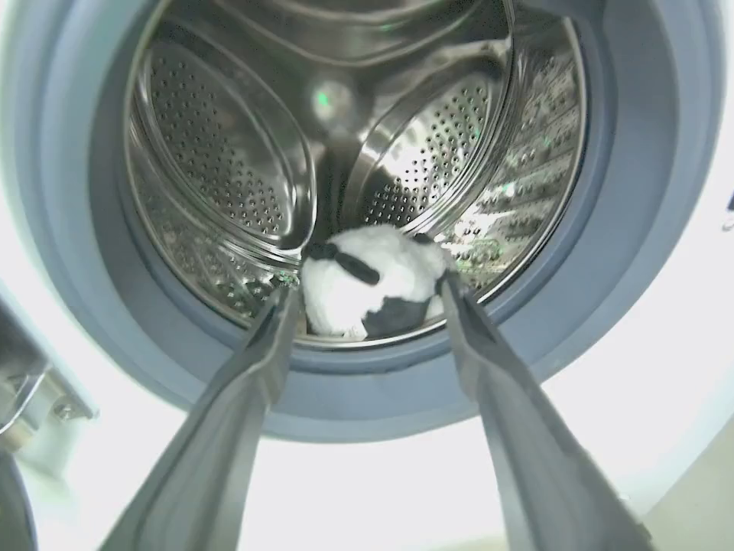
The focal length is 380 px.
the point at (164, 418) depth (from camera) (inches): 9.3
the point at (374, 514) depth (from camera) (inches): 12.8
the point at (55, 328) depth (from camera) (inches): 7.3
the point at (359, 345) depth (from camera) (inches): 13.6
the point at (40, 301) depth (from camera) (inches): 6.9
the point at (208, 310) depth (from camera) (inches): 10.9
